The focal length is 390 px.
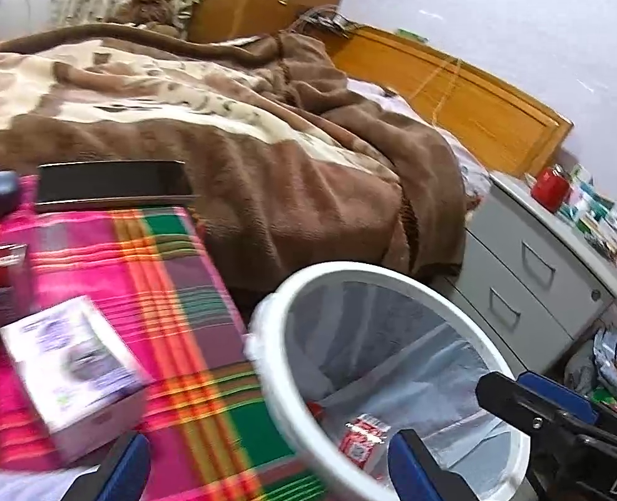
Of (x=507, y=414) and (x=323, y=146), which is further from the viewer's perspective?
(x=323, y=146)

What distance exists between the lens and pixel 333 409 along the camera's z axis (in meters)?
0.39

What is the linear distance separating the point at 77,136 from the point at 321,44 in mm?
1372

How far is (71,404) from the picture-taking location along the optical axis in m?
0.13

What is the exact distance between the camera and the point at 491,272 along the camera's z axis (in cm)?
84.1

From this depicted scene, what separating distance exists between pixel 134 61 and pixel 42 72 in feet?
0.96

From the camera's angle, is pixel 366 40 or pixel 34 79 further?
pixel 366 40

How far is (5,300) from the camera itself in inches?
6.16

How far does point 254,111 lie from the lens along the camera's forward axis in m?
0.73

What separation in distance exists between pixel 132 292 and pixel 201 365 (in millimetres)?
74

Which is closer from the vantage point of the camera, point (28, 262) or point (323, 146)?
point (28, 262)

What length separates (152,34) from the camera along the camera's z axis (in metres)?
1.22

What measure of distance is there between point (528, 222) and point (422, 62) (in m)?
0.92

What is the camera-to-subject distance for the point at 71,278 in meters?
0.23

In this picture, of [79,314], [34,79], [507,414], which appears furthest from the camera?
[34,79]

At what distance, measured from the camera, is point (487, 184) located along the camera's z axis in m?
0.94

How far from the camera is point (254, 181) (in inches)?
24.80

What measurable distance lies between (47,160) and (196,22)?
2.19 m

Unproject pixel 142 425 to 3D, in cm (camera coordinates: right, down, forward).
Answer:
(-8.6, 8.8, 17.0)

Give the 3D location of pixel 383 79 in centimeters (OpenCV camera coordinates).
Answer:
(32.5, -74.7, 152.2)

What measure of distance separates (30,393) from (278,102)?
99.9 cm

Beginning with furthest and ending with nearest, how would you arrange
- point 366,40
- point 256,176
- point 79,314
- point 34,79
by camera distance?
point 366,40 → point 34,79 → point 256,176 → point 79,314

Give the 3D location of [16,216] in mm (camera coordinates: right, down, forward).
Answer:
(-244, -44, 260)
